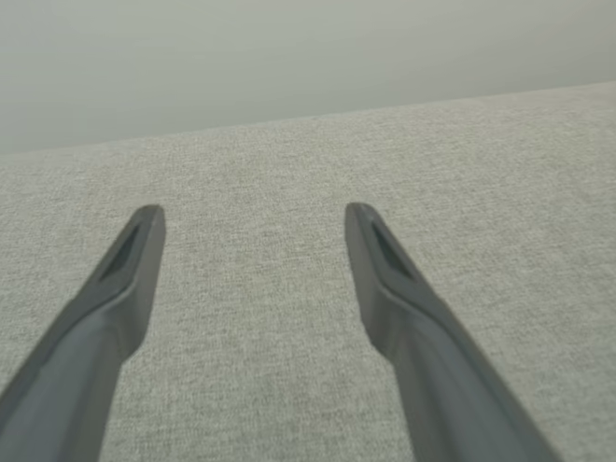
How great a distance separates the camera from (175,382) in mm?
162

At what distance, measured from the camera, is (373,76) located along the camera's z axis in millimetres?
565

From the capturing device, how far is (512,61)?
1.913 ft

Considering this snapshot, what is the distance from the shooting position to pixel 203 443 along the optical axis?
0.484 ft

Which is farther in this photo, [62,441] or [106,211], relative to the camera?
[106,211]

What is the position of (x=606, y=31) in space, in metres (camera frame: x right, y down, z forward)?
(0.359, -0.242, 0.579)

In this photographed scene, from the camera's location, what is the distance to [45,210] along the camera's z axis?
24.0 cm

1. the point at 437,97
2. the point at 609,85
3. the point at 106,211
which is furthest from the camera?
the point at 437,97

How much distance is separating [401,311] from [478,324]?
0.380 ft

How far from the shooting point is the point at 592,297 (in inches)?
7.70

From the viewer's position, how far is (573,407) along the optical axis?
162mm

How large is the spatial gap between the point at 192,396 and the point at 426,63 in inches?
20.37

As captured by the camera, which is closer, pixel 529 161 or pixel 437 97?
pixel 529 161

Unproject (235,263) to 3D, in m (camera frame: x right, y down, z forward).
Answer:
(-0.033, 0.015, 0.207)

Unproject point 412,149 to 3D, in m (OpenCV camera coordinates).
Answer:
(0.063, -0.050, 0.288)

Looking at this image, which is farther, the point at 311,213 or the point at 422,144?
the point at 422,144

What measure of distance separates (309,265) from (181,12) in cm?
39.7

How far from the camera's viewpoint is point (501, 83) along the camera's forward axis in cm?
60.0

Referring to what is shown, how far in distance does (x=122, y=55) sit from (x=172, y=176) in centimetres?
31.5

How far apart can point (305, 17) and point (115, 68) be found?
0.232 metres

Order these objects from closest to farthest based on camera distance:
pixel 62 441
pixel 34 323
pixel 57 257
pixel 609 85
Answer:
pixel 62 441 < pixel 34 323 < pixel 57 257 < pixel 609 85

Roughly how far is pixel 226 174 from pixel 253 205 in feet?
0.131

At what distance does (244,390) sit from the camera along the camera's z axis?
16.1 centimetres
